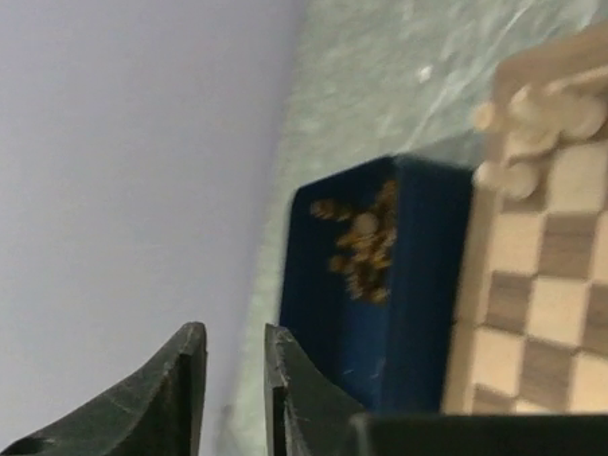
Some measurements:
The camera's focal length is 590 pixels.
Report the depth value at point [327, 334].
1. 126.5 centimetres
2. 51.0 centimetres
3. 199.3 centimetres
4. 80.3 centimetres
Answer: 2
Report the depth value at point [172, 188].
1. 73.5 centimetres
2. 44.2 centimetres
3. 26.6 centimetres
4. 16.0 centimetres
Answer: 1
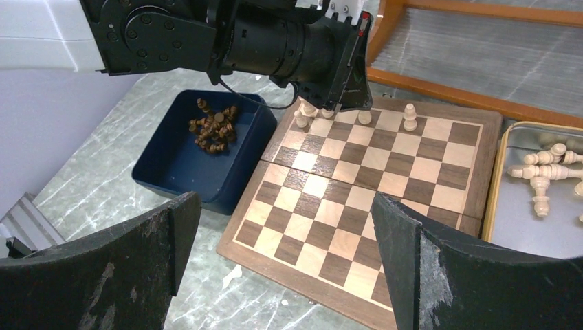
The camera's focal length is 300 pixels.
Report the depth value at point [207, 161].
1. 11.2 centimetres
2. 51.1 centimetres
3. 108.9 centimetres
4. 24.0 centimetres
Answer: 2
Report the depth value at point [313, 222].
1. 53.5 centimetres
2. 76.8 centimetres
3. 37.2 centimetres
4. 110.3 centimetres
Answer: 3
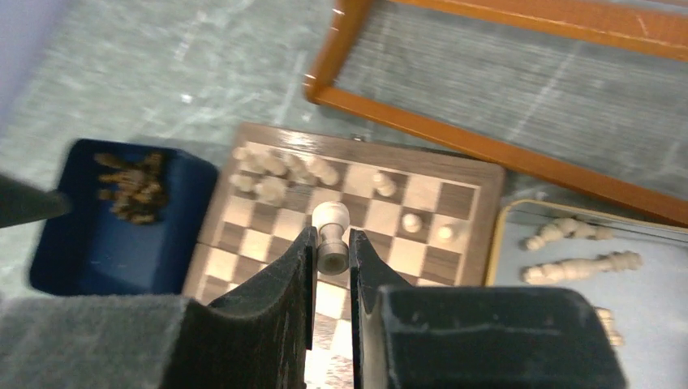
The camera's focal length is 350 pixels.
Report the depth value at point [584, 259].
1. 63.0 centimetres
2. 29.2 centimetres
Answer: 2
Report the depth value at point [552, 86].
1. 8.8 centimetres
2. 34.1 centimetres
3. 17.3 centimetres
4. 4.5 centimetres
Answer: 2
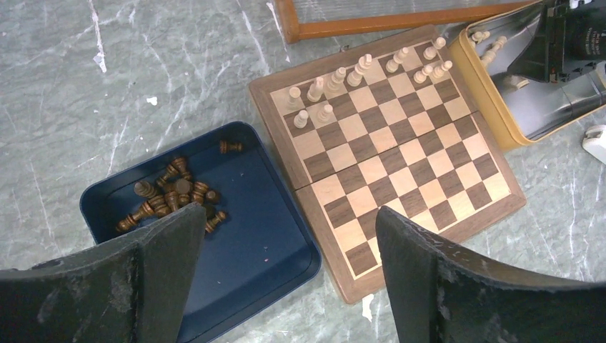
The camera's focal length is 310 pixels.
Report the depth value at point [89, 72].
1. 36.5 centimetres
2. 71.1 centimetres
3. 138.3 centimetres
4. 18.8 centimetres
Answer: 1
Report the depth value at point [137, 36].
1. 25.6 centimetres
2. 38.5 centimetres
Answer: 2
